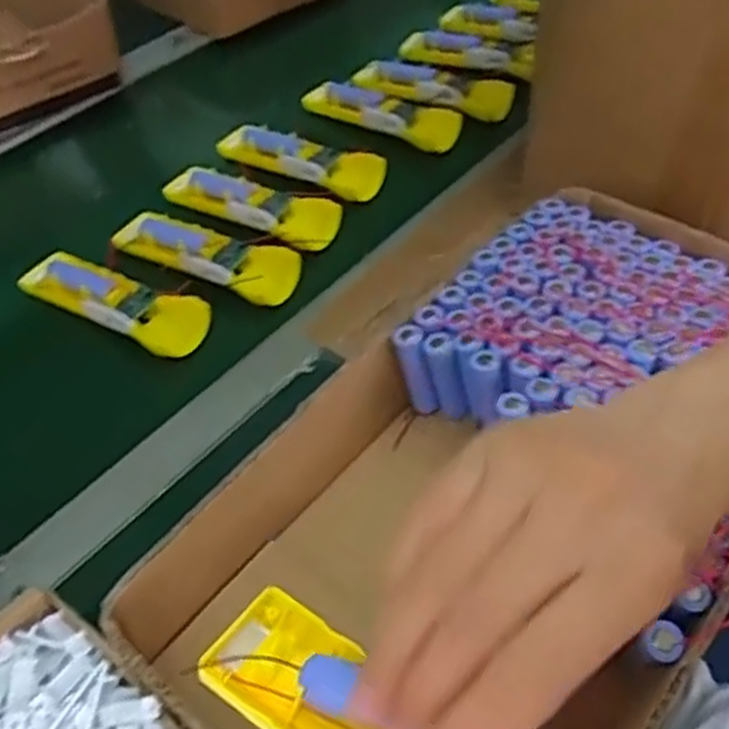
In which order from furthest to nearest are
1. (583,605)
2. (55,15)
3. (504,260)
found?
(55,15), (504,260), (583,605)

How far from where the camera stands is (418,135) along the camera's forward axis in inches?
27.36

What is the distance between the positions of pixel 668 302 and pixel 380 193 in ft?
0.933

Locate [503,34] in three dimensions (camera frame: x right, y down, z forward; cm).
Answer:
(14.2, -33.6, 79.5)

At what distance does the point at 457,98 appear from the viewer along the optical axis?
73.2cm

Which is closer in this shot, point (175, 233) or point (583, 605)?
point (583, 605)

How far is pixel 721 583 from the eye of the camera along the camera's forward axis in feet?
1.194

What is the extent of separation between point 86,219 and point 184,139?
150 mm

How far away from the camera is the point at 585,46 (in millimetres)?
559

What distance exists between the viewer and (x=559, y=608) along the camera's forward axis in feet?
0.684

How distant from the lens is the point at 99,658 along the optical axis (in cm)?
36.3

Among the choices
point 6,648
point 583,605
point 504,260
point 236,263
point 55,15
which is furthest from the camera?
point 55,15

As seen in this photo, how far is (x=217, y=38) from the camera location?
34.15 inches

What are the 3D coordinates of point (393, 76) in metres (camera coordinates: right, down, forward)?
(0.028, -0.284, 0.769)

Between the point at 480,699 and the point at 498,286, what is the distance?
1.059 ft

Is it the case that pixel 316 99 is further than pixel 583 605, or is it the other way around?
pixel 316 99

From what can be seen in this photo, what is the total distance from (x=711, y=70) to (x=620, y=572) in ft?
1.360

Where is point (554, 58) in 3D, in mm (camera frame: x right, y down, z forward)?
(142, -229, 583)

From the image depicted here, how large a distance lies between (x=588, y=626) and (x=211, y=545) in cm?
23.8

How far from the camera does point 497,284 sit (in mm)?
497

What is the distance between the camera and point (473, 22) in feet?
2.702

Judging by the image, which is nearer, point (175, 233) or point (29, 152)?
point (175, 233)

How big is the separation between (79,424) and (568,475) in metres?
0.770
